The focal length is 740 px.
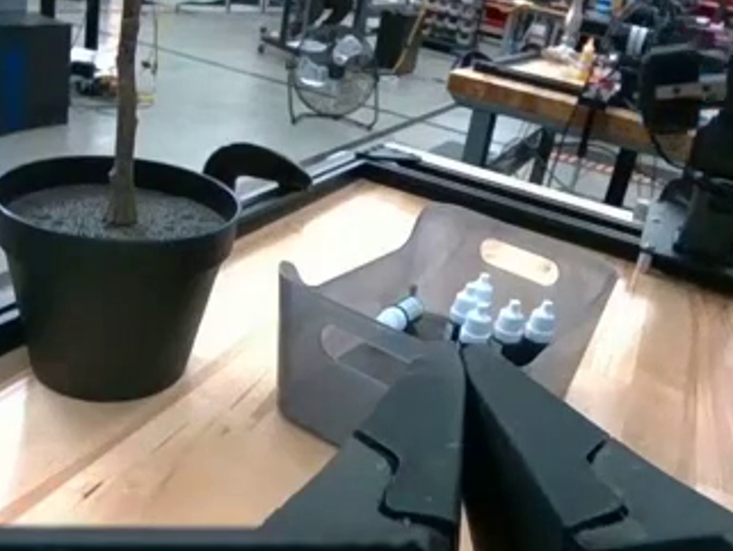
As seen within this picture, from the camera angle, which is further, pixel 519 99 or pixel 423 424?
pixel 519 99

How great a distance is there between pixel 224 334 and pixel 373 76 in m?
3.805

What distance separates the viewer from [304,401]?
379mm

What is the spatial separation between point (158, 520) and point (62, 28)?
3176 mm

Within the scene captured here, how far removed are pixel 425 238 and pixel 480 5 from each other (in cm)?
421.6

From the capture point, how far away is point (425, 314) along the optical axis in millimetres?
532

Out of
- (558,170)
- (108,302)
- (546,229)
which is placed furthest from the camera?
(558,170)

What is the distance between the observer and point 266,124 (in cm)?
343.6

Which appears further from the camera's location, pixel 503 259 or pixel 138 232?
pixel 503 259

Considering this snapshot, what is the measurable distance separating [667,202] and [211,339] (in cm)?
54.5

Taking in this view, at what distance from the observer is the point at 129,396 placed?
39.3 centimetres

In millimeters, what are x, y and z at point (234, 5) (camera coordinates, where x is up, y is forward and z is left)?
(1780, 4869, 868)

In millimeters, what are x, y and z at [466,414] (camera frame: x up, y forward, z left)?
(-16, 85, -12)

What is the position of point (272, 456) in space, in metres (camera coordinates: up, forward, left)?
(-0.090, 0.373, 0.046)

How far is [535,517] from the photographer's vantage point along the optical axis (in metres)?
0.067

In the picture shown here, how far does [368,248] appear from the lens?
24.94 inches

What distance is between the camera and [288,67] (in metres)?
4.110

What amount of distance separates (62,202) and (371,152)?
0.493m

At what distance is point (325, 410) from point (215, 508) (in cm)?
7.1

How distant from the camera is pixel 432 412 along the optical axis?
0.080m

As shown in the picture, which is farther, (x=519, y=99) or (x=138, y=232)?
(x=519, y=99)

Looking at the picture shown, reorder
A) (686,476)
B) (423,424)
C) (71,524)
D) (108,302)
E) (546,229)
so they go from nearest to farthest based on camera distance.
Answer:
(423,424), (71,524), (108,302), (686,476), (546,229)

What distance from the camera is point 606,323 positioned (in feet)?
1.914
